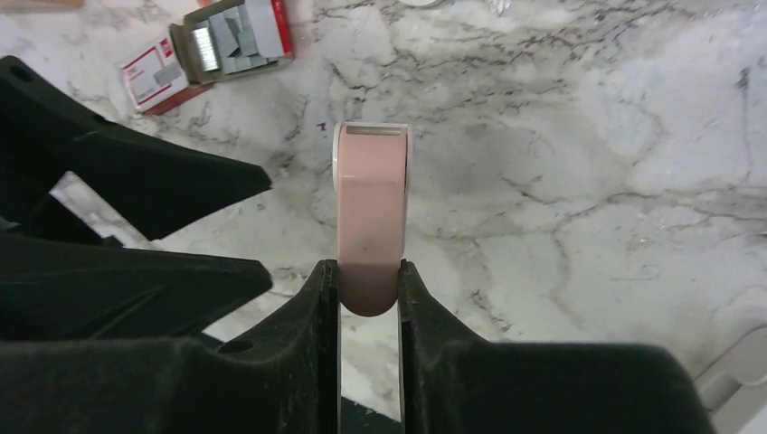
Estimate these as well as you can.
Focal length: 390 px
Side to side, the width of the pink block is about 0.9 inches.
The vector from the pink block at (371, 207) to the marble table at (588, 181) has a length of 4.4 inches.
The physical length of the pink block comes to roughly 2.6 inches.
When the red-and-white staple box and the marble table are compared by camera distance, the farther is the red-and-white staple box.
